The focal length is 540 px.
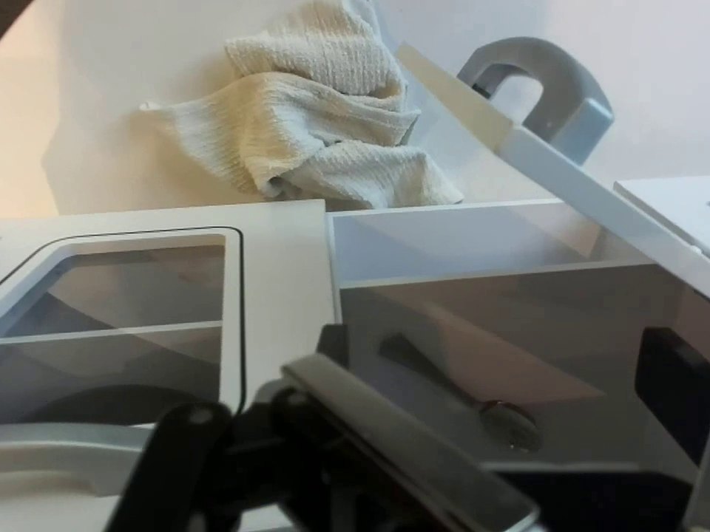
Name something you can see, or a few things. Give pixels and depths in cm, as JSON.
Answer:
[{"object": "cream cloth", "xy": [324, 125], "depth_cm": 43.0}, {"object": "spoon-like utensil", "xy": [468, 394], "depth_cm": 38.2}]

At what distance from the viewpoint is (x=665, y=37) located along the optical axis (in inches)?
17.82

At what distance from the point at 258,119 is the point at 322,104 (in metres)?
0.050

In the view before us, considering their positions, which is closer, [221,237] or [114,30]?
[221,237]

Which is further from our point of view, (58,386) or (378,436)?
(58,386)

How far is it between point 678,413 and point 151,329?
0.263 m

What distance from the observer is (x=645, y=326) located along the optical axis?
37.3 cm

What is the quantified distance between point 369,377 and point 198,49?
11.26 inches

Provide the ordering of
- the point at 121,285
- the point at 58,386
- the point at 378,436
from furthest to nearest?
the point at 121,285, the point at 58,386, the point at 378,436

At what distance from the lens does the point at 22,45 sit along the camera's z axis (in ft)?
1.400

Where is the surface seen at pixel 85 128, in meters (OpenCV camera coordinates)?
(-0.217, -0.111, 0.457)

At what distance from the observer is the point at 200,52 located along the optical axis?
43.5 cm

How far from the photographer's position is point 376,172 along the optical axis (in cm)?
45.9

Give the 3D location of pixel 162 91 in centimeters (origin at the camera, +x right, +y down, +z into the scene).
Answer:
(-15.3, -14.0, 44.7)

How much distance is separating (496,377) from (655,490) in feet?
0.985

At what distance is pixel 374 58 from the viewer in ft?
1.332

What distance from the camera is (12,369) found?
1.020ft

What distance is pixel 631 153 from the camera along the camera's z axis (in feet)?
1.638
